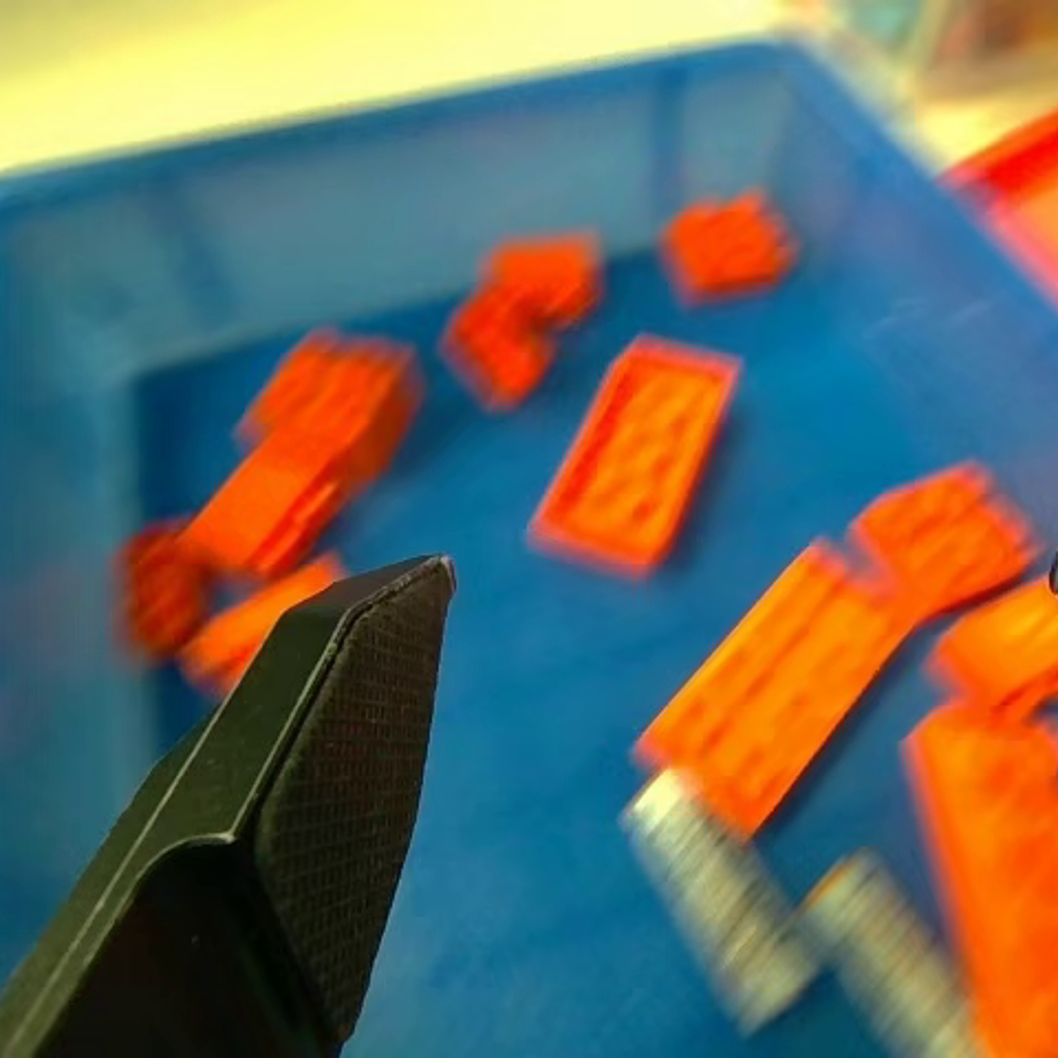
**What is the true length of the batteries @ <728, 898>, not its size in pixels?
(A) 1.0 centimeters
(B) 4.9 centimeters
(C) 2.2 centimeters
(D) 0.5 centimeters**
(B) 4.9 centimeters

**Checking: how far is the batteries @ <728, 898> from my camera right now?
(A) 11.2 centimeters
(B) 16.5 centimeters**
(B) 16.5 centimeters

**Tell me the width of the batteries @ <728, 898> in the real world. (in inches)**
0.8 inches.

